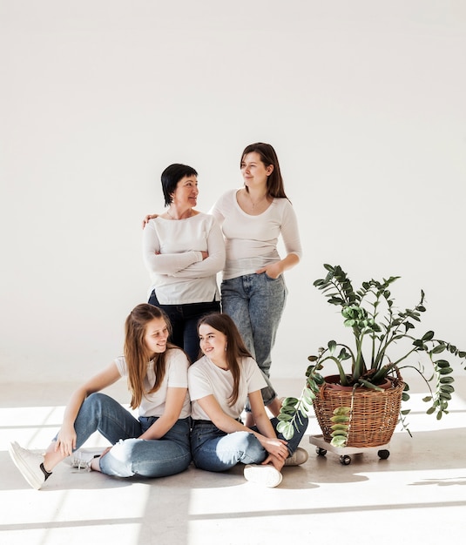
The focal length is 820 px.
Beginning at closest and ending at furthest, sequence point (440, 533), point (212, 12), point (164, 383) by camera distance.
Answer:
point (440, 533) < point (164, 383) < point (212, 12)

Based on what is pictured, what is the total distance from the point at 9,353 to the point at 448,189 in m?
3.43

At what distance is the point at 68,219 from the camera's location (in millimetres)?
5863

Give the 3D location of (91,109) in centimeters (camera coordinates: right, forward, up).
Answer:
(-101, 582, 117)

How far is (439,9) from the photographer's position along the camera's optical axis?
5.89m

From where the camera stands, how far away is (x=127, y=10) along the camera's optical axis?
5.76 meters

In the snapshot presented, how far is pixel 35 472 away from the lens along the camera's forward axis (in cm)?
333

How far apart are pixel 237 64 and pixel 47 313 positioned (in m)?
2.26

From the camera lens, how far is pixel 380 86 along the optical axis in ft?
19.4

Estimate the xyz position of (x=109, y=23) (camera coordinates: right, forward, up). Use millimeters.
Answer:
(-874, 5766, 1758)

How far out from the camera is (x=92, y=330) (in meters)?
5.96

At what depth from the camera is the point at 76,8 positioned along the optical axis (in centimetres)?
575

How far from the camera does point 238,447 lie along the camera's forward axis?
345 cm

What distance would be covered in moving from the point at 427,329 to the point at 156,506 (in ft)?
11.6

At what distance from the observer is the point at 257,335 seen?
162 inches

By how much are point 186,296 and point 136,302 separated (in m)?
2.04

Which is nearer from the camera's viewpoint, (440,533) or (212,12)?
(440,533)

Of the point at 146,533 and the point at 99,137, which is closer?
the point at 146,533

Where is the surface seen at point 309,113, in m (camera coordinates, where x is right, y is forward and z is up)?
(0.55, 5.90, 1.15)

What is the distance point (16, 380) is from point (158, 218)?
7.51 ft

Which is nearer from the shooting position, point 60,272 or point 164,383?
point 164,383

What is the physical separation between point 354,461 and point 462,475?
480 millimetres

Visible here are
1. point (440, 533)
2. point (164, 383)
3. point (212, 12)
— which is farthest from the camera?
point (212, 12)
